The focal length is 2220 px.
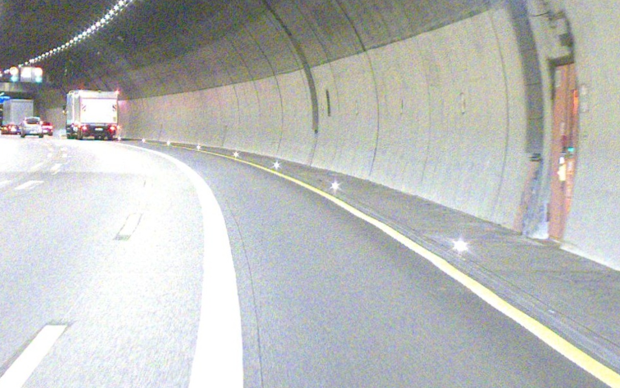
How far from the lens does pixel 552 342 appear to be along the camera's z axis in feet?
51.3

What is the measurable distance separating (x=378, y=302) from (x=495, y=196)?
14.6 m

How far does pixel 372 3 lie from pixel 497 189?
1556 centimetres

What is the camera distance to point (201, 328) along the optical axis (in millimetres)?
16454

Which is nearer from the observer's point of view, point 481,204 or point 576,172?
point 576,172

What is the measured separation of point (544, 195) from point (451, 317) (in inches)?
439

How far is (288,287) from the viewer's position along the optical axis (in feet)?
66.9

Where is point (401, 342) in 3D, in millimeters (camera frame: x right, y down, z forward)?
(647, 1037, 15654)

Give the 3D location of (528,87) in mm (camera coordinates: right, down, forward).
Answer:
(3048, -1477, 30901)

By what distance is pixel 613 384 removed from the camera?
13229 millimetres

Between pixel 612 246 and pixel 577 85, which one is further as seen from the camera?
pixel 577 85

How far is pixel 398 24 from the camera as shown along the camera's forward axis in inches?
1818

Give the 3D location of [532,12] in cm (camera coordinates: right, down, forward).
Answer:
(281, -227, 2793)

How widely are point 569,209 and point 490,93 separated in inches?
329

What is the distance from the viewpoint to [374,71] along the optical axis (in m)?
55.1

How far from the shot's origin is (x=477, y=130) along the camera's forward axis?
37130mm

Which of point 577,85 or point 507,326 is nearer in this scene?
point 507,326

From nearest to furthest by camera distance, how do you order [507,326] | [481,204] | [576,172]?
[507,326] < [576,172] < [481,204]

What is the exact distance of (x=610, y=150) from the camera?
2442 centimetres

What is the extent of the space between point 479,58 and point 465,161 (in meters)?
2.77

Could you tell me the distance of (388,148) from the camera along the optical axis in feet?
174

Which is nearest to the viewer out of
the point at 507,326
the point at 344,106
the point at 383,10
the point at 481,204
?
the point at 507,326

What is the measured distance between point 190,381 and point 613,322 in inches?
193
